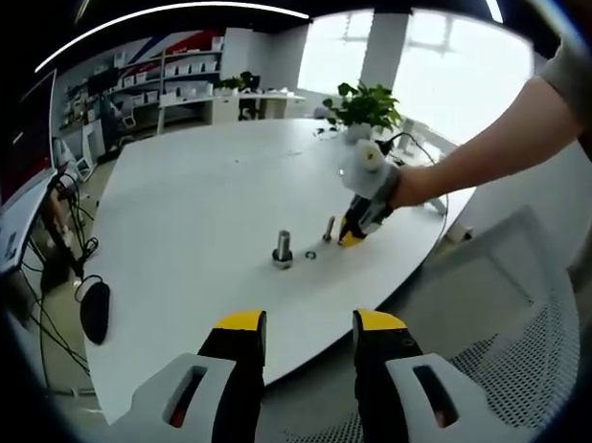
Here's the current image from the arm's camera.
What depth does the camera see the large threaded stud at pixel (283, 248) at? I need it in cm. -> about 32.9cm
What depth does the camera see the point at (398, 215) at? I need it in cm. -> about 52.6cm
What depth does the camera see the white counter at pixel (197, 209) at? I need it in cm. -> about 44.7cm
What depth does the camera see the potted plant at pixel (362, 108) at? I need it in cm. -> about 92.1cm
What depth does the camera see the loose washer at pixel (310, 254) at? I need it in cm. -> about 38.0cm
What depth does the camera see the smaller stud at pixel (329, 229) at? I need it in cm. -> about 39.3cm
